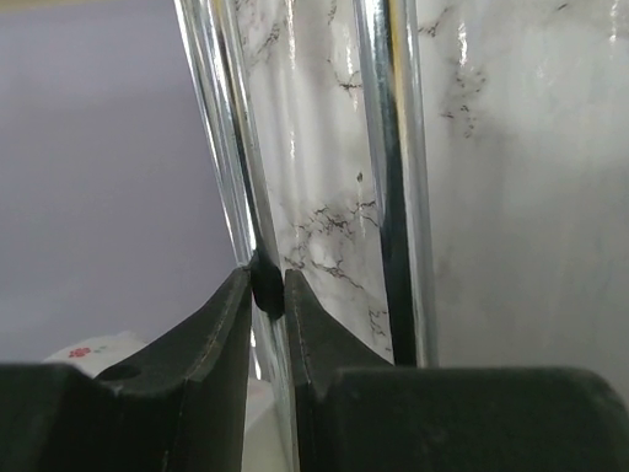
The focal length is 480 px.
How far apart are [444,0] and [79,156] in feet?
0.798

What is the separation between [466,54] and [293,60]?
0.093 m

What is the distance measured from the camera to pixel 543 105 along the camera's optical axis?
0.083 meters

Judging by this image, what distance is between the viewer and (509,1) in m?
0.083

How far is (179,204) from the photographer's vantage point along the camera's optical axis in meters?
0.305

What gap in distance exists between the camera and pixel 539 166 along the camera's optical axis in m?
0.086

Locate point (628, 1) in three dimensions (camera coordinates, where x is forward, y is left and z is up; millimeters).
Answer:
(66, -43, 32)

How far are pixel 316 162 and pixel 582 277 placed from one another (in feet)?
0.364

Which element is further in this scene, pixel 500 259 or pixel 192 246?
pixel 192 246

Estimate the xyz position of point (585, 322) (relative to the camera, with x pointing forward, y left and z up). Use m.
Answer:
(0.086, -0.047, -0.015)

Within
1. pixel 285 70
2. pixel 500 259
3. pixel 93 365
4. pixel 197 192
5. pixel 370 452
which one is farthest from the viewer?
pixel 197 192

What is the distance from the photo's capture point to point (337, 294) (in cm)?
19.1

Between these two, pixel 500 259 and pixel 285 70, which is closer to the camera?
pixel 500 259

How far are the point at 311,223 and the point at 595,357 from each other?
12.6 cm

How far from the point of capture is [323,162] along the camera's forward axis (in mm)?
173

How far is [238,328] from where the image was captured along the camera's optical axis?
0.105 metres

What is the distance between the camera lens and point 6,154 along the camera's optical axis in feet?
0.853

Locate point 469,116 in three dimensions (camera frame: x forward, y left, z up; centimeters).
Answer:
(9.9, -3.2, 2.5)

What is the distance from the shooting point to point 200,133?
30.0 centimetres

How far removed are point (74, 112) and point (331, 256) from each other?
18.5 centimetres

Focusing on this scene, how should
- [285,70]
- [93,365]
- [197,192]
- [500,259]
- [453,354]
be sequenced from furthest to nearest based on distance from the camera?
[197,192], [93,365], [285,70], [453,354], [500,259]

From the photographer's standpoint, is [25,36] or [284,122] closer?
[284,122]
